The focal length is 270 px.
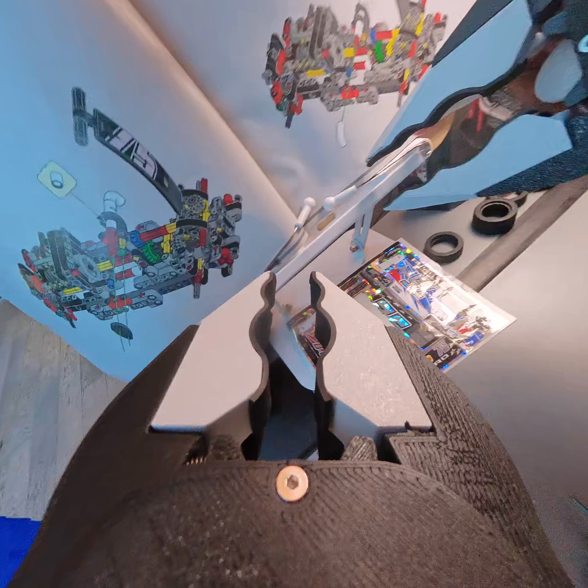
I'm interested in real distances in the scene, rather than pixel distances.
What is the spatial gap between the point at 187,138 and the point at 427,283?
290mm

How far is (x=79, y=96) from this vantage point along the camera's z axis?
130 mm

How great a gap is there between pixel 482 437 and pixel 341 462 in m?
0.035

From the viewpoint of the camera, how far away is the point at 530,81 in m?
0.151

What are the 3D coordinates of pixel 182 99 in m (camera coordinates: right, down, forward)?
(-0.061, -0.106, 0.149)

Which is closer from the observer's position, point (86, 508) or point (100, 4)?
point (86, 508)

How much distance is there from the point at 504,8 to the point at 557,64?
0.121ft

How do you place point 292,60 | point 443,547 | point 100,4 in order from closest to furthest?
point 443,547
point 100,4
point 292,60

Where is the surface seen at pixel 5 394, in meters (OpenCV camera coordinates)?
(-1.990, 0.694, 1.833)

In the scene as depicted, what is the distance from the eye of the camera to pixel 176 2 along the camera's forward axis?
0.497 feet

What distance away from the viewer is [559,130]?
125 mm

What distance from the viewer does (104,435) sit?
61 millimetres

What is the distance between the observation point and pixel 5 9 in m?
0.115

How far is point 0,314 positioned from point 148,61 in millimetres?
3886

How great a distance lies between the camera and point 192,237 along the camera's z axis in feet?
0.544

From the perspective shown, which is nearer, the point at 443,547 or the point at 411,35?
the point at 443,547

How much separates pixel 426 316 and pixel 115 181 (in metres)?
0.306

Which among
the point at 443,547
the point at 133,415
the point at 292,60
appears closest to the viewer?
the point at 443,547

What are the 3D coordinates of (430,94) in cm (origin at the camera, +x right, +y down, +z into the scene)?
(7.7, -11.2, 15.4)

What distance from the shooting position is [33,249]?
15.4cm

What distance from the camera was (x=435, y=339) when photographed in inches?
11.33

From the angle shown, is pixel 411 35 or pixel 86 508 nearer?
pixel 86 508

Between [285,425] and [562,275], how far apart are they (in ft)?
1.091
